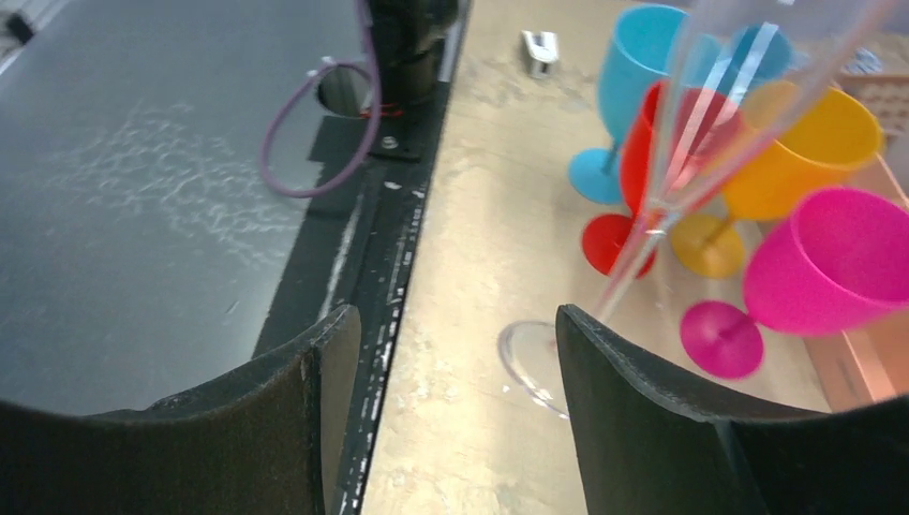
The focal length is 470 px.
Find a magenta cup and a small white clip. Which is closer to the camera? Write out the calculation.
Magenta cup: pixel (822, 236), depth ≈ 31.9 cm
Small white clip: pixel (540, 43), depth ≈ 57.1 cm
Compare the depths: 31.9 < 57.1
Closer: magenta cup
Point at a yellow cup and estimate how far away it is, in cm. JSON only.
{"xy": [828, 145], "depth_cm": 34.7}
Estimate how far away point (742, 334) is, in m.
0.416
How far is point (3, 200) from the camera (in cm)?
44.5
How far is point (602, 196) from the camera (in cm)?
48.5
